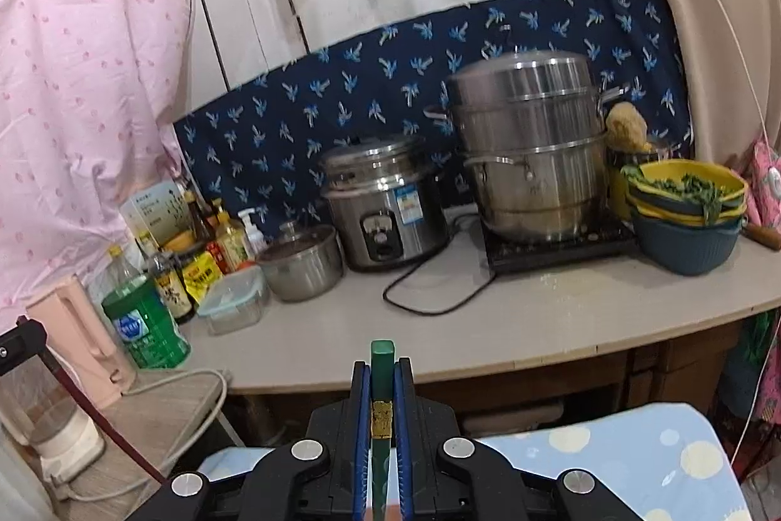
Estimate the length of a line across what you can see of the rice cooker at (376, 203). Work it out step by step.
Actual span ≈ 22.5 cm
Edges: (332, 215), (437, 189)
Apparent span = sqrt((437 - 332)^2 + (215 - 189)^2) = 108 px
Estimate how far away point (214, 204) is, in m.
0.930
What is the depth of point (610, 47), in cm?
70.4
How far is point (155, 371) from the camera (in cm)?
64.0
